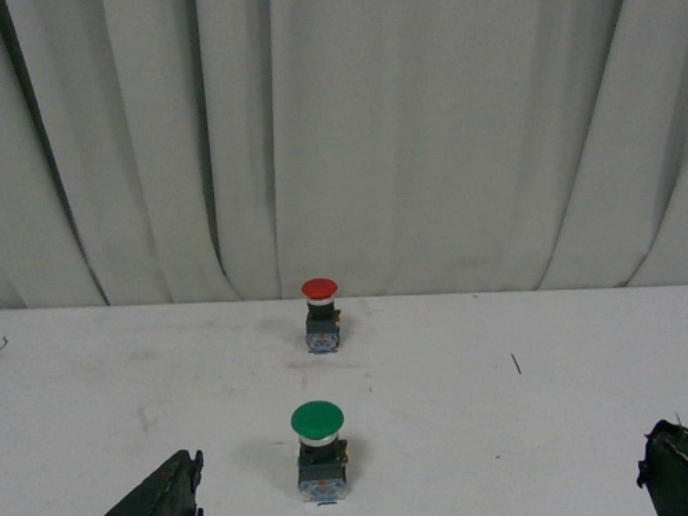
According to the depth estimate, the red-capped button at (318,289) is 23 inches from the camera.
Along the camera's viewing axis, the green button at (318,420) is 16 inches out.
